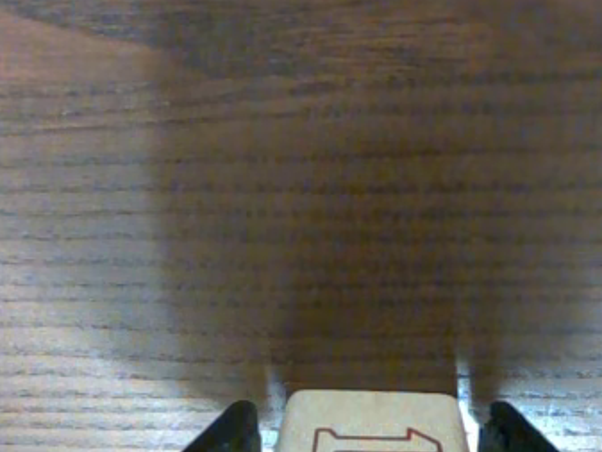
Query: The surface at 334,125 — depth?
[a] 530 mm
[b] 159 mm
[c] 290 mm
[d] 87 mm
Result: [d]
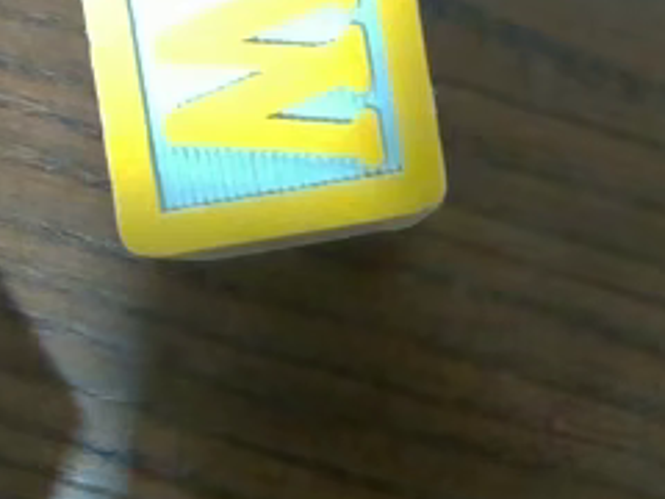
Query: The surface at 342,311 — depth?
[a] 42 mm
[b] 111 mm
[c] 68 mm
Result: [b]
